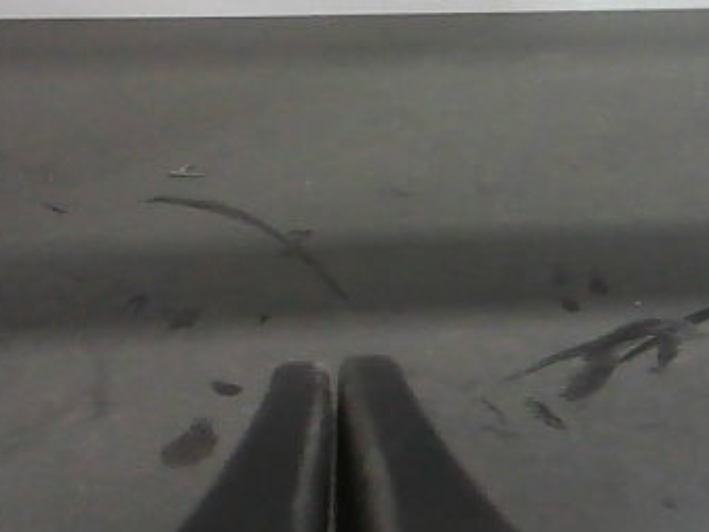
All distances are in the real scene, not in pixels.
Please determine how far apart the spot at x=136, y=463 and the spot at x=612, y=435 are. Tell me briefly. ~179 millimeters
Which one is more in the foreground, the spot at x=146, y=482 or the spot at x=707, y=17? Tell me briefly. The spot at x=146, y=482.
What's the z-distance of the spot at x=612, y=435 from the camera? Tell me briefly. Roughly 407 millimeters from the viewpoint.
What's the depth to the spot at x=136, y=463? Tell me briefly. 384 millimeters.
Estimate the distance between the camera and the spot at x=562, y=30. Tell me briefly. Maybe 935 millimeters.
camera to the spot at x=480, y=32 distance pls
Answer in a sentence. I'd say 930 millimeters.
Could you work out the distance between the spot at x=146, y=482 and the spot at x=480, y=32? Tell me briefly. roughly 651 millimeters
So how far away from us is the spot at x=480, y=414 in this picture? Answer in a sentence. The depth is 416 millimeters.
